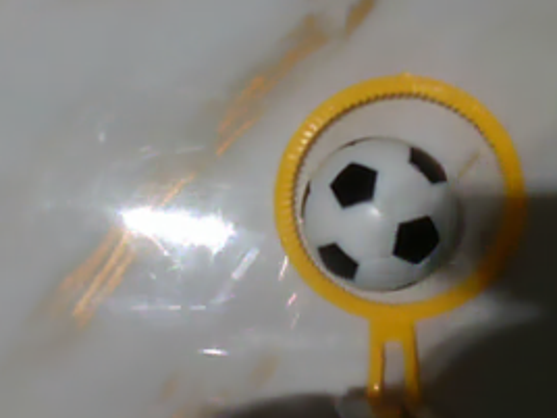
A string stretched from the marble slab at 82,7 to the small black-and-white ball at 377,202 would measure 0.096 m.
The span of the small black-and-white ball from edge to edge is 0.034 m.
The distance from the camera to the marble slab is 0.241 m.
